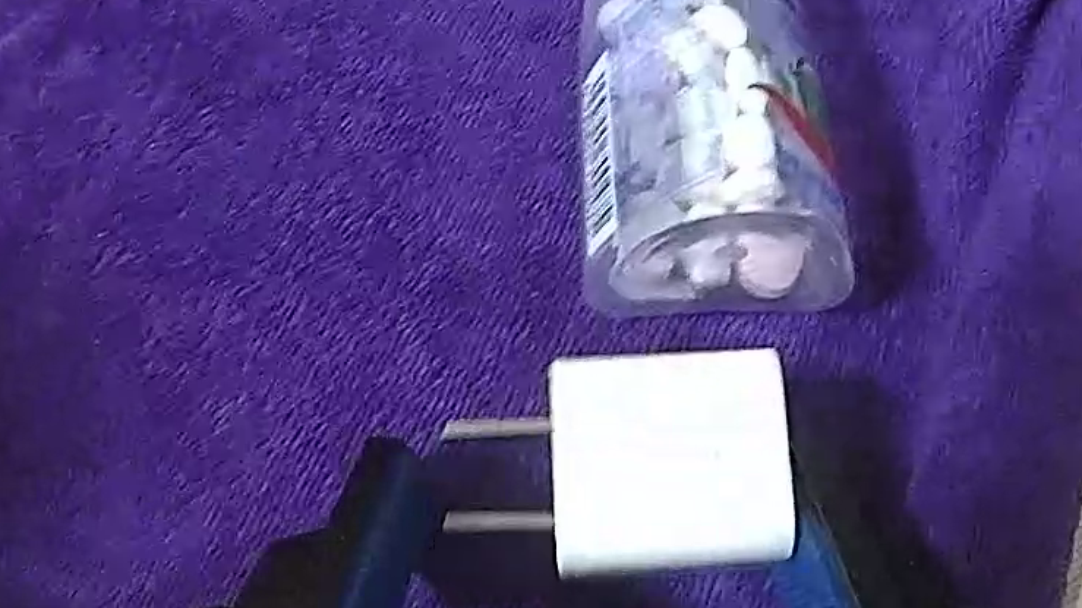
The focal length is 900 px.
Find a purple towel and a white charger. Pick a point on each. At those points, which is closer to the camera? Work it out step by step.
Purple towel: at (167, 147), depth ≈ 15.2 cm
White charger: at (672, 462), depth ≈ 10.2 cm
Compare the depths: 10.2 < 15.2
Closer to the camera: white charger
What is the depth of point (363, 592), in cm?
8.6
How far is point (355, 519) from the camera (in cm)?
9.5
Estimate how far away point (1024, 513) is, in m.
0.095
